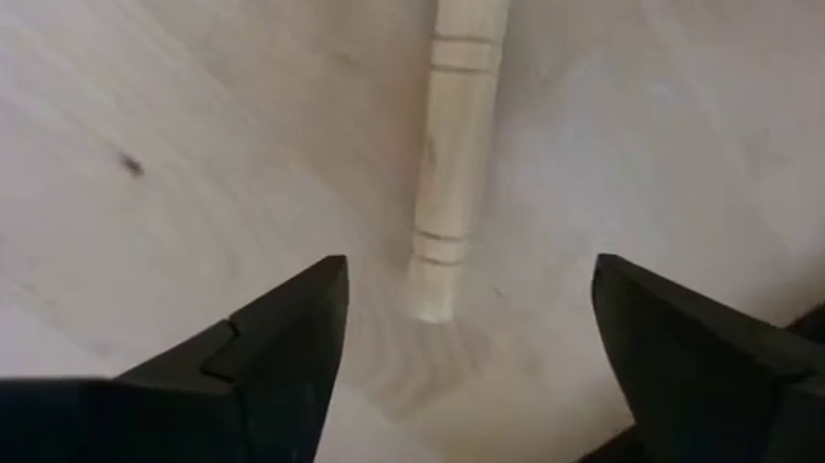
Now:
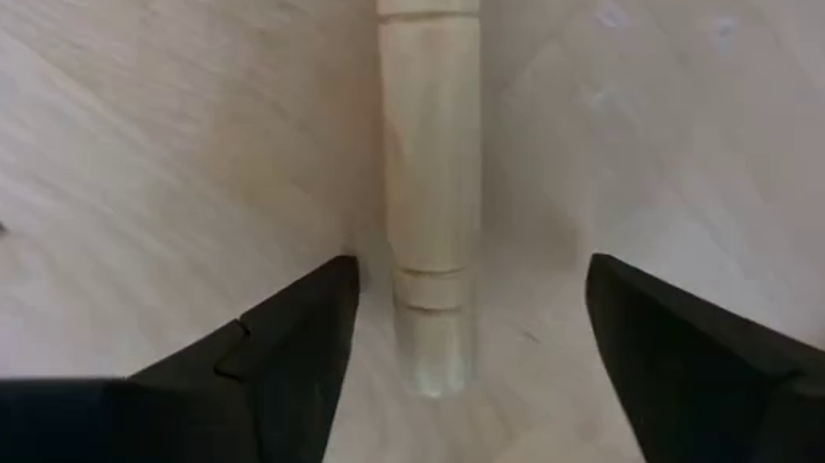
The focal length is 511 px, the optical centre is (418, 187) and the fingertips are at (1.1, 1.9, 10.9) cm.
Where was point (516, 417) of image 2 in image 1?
[480, 350]
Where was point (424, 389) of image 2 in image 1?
[423, 315]
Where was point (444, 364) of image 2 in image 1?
[441, 300]
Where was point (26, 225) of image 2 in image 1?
[157, 169]
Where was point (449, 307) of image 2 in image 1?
[450, 261]
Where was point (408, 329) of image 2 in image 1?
[418, 272]
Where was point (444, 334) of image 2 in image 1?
[444, 279]
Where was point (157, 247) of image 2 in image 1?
[248, 198]
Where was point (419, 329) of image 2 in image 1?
[426, 273]
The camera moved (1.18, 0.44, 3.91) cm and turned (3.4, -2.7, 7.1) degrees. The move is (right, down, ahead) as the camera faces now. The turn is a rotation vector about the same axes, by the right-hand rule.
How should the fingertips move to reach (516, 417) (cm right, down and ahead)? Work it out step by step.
Same point in image 1: (480, 350)
Lens distortion: small
Without the rotation = (480, 350) rotated by (-3.4, 2.7, -7.1) degrees = (528, 375)
Parallax in y = 375 - 417 = -42 px
Pixels from centre = 375 - 187 = 188 px
Depth = (focal length * move down - pixels from centre * move ahead) / parallax = (511 * 0.44 - 188 * 3.91) / (-42) = (224.84 - 735.08) / (-42) = -510.24 / (-42) = 12.1 cm
Right of the camera = (x - centre x) * depth / focal length = (516 - 418) * 12.1 / 511 = 2.3 cm
Down from the camera = (y - centre y) * depth / focal length = (417 - 187) * 12.1 / 511 = 5.4 cm
From the fingertips = (right, down, depth) - fingertips = (2.3, 5.4, 12.1) - (1.1, 1.9, 10.9) = (1.2, 3.5, 1.2) cm
Would the fingertips close on that exact spot? no
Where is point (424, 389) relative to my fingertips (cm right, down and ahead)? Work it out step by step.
Same point in image 1: (423, 315)
Lens distortion: small
Without the rotation = (423, 315) rotated by (-3.4, 2.7, -7.1) degrees = (465, 345)
Parallax in y = 345 - 389 = -44 px
Pixels from centre = 345 - 187 = 158 px
Depth = (focal length * move down - pixels from centre * move ahead) / parallax = (511 * 0.44 - 158 * 3.91) / (-44) = (224.84 - 617.78) / (-44) = -392.94 / (-44) = 8.9 cm
Right of the camera = (x - centre x) * depth / focal length = (424 - 418) * 8.9 / 511 = 0.1 cm
Down from the camera = (y - centre y) * depth / focal length = (389 - 187) * 8.9 / 511 = 3.5 cm
From the fingertips = (right, down, depth) - fingertips = (0.1, 3.5, 8.9) - (1.1, 1.9, 10.9) = (-1.0, 1.6, -2.0) cm
Would the fingertips close on that exact spot? yes
